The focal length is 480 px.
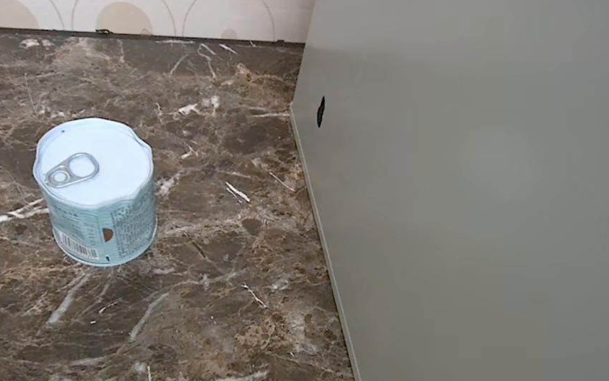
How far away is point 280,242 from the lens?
390 millimetres

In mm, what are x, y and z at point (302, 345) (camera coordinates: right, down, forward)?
(-2, 106, 335)

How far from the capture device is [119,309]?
1.058 ft

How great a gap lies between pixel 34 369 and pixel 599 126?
12.48 inches

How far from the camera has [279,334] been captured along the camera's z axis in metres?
0.338

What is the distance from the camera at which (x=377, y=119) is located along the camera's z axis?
30.3 cm

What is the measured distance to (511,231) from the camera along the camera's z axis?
0.187 metres

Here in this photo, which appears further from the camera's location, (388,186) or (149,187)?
(149,187)

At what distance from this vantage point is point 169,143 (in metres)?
0.431

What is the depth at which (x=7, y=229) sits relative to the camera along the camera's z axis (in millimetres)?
344

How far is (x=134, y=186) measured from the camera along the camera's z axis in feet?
1.039

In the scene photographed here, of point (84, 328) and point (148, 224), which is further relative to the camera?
point (148, 224)

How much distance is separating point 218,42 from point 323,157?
21.9cm

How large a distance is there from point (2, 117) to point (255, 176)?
214mm

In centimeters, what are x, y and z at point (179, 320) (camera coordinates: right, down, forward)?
(-8.9, 8.7, 32.8)

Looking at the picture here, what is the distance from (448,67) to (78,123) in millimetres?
244

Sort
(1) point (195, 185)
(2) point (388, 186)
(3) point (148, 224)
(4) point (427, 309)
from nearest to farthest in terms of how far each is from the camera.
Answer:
(4) point (427, 309), (2) point (388, 186), (3) point (148, 224), (1) point (195, 185)
